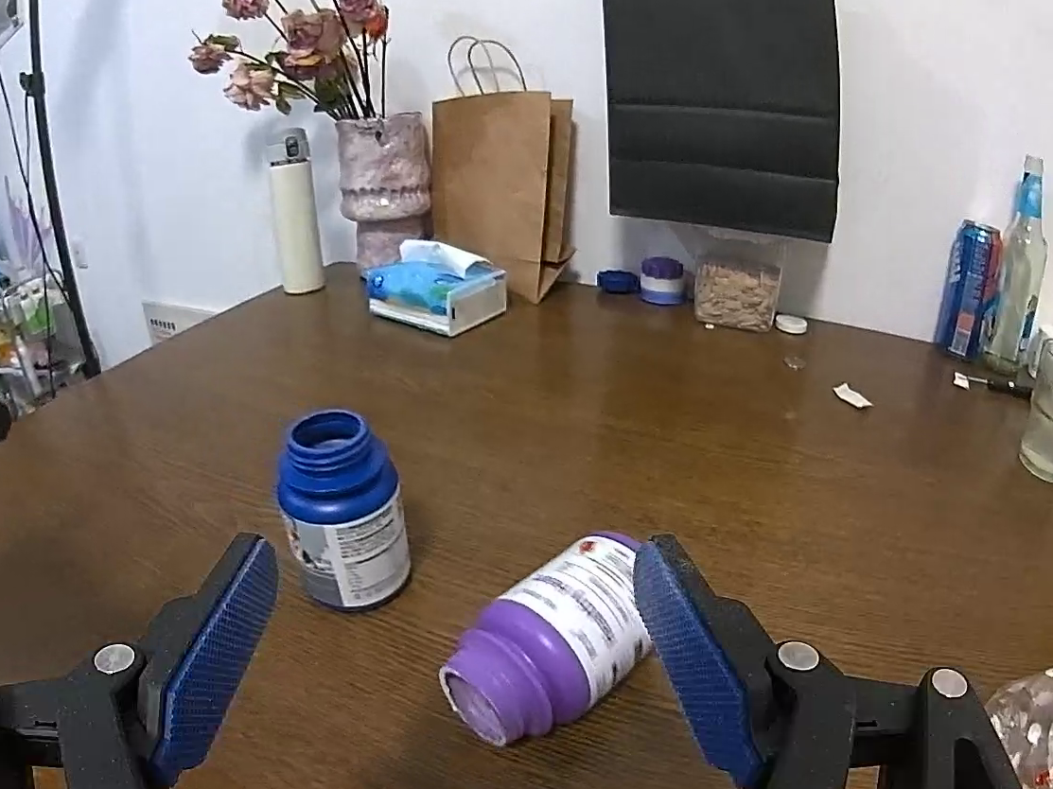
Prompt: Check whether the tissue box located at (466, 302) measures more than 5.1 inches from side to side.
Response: Nope.

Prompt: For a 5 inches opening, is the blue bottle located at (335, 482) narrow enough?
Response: Yep.

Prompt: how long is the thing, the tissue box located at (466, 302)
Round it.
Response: Approximately 6 inches.

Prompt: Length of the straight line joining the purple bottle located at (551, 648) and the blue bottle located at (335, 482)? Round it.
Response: Approximately 5 inches.

